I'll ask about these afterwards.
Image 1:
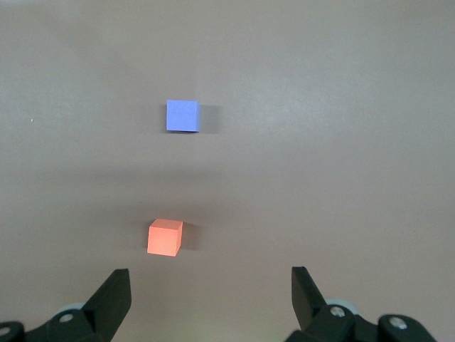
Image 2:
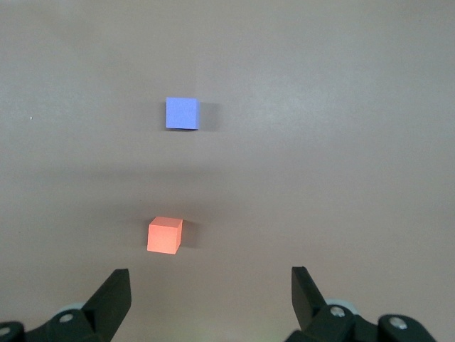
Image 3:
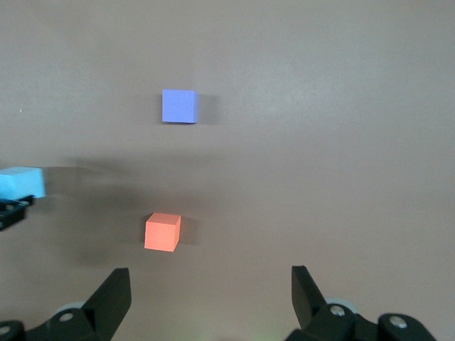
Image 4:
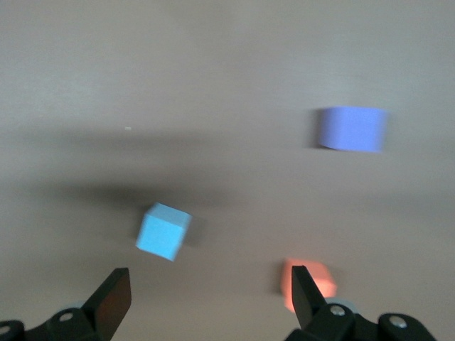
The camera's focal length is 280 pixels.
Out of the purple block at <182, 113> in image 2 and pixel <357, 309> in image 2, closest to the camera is the purple block at <182, 113> in image 2.
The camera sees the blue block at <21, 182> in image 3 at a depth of 52.8 cm.
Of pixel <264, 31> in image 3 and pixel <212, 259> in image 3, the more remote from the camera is pixel <212, 259> in image 3.
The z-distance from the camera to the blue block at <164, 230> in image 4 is 41.4 cm.
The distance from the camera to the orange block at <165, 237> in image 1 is 58.3 cm.
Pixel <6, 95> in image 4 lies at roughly 45.0 cm from the camera.
